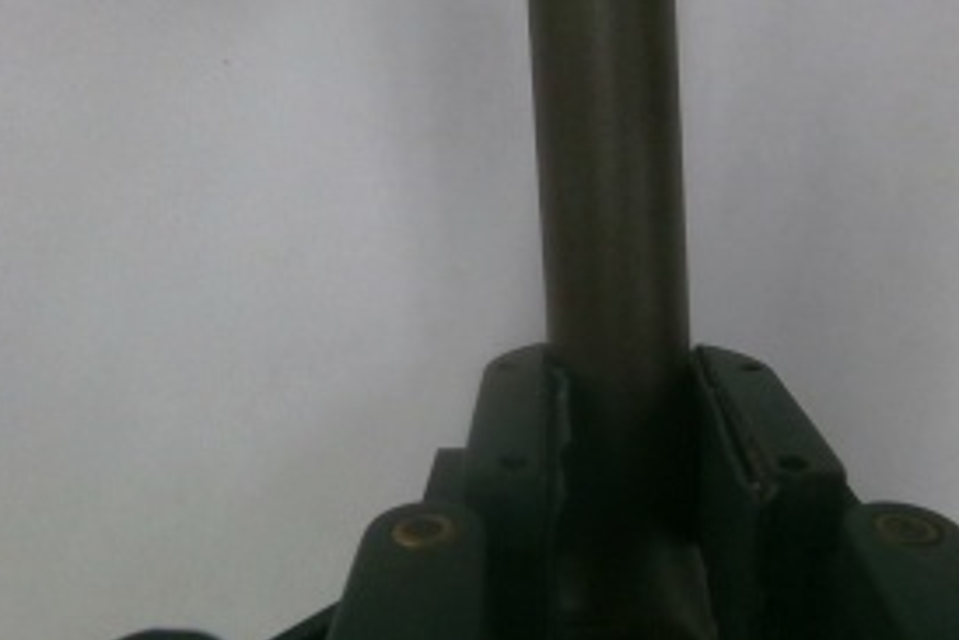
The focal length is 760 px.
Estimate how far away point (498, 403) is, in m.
0.082
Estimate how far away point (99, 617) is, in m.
0.117
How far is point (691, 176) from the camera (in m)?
0.124
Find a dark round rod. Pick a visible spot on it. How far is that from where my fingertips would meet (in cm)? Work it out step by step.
Where the fingertips would meet: at (619, 407), depth ≈ 11.2 cm
Dark round rod: at (603, 36), depth ≈ 7.7 cm
Forward = object depth − fingertip depth = 7.7 − 11.2 = -3.5 cm
Right of the fingertips ≈ -0.5 cm
Down from the fingertips ≈ -4.0 cm
Distance = √(forward² + right² + down²) = √((-3.5)² + (-0.5)² + (-4.0)²) = 5.3 cm
